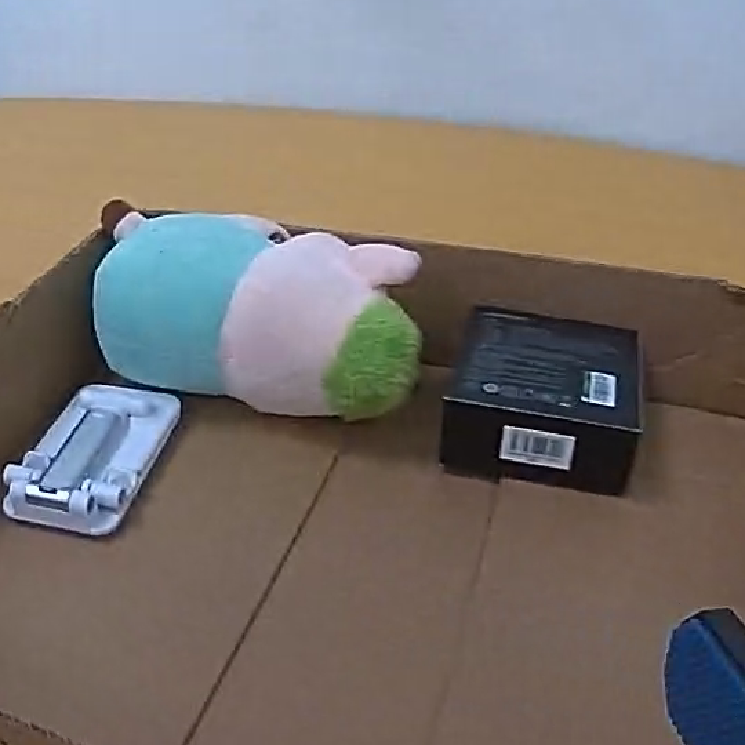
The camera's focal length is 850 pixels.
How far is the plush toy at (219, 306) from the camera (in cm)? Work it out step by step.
Actual size ≈ 17.6 cm
Edge pixels: (94, 283), (419, 344)
Size in pixels = √((419 - 94)² + (344 - 283)²) = 331 px
Depth = focal length × actual size / size in pixels = 850 × 17.6 / 331 = 45.2 cm
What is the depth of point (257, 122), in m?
0.938
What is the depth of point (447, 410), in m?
0.411
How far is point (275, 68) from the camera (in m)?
0.959
